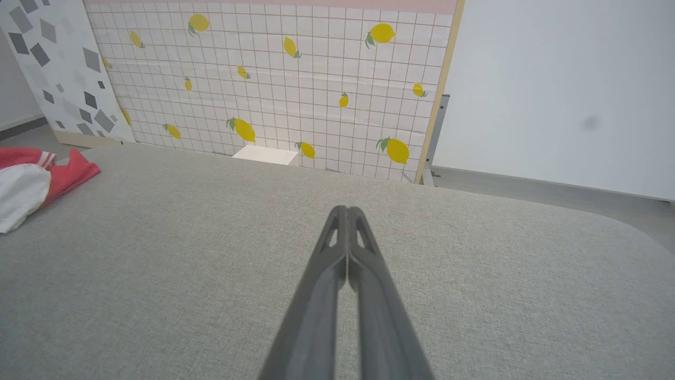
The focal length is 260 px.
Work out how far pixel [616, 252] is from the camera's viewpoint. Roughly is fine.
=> Its depth is about 31 centimetres.
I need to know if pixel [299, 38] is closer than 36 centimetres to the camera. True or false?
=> false
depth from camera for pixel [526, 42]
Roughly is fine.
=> About 72 centimetres from the camera.
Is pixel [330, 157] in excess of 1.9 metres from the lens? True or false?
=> false
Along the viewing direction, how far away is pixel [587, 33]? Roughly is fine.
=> Estimated at 68 centimetres.
